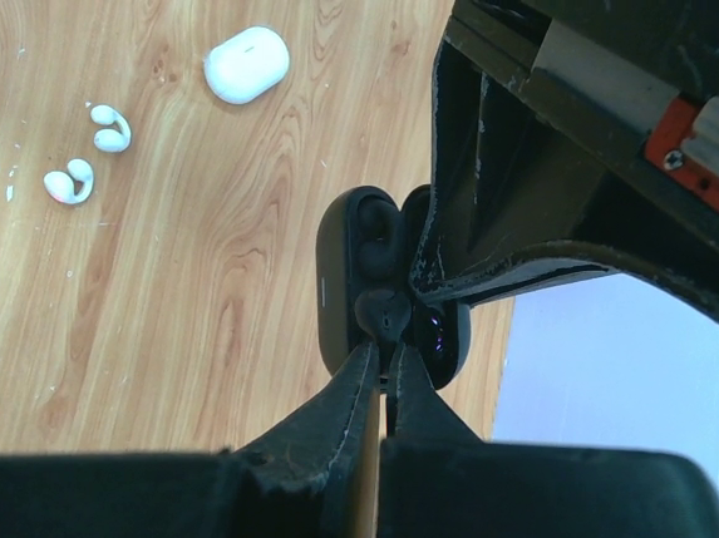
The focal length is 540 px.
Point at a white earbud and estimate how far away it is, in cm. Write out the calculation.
Location: (111, 141)
Endpoints: (108, 106), (114, 152)
Size in the image = sqrt((114 - 108)^2 + (152 - 106)^2) = 46 px
Physical size ≈ 2.8 cm
Distance = focal length * physical size / size in the image = 540 * 2.8 / 46 = 32.9 cm
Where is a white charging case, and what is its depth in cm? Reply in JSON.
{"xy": [247, 63], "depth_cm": 37.1}
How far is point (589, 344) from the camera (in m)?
0.561
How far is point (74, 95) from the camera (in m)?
0.322
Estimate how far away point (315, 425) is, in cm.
8.9
